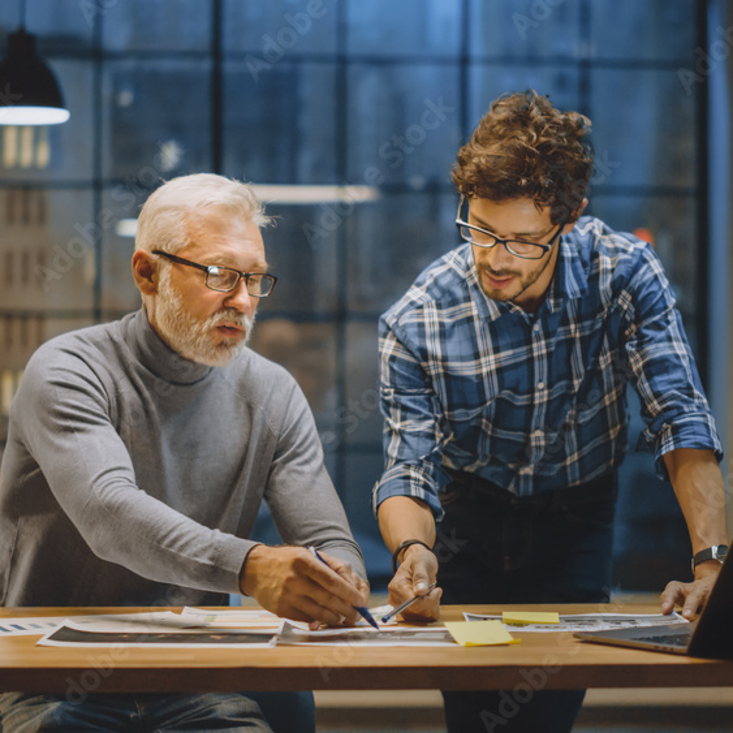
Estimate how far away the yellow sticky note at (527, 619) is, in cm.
152.5
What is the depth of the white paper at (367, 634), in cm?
135.8
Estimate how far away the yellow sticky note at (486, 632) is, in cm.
135.3
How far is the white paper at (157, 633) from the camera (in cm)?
135.6
